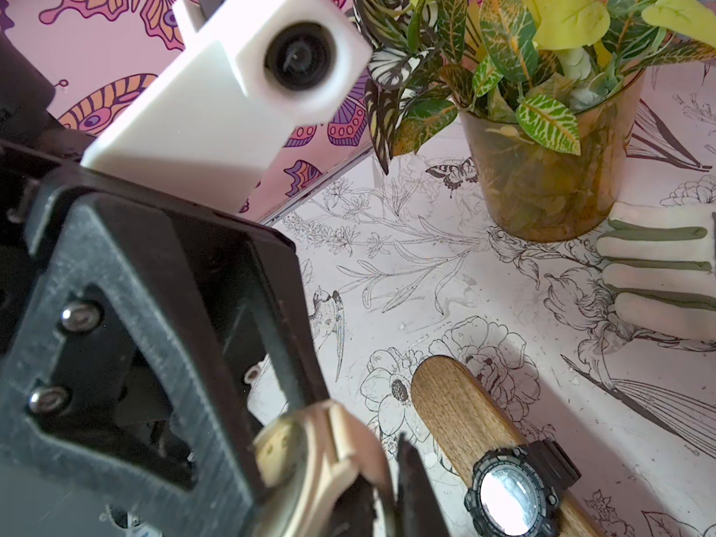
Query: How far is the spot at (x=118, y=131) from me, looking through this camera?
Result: The spot at (x=118, y=131) sits about 4.5 in away.
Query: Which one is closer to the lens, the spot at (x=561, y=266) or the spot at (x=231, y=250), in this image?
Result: The spot at (x=231, y=250), it seems.
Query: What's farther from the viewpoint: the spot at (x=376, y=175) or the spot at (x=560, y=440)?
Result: The spot at (x=376, y=175) is further.
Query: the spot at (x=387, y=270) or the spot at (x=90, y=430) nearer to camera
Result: The spot at (x=90, y=430) sits closer.
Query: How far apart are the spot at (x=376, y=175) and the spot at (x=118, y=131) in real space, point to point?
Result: Best guess: 19.2 in.
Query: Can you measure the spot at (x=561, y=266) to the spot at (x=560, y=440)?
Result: Estimated: 6.3 in.
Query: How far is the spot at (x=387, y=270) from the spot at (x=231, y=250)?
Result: Looks like 14.2 in.
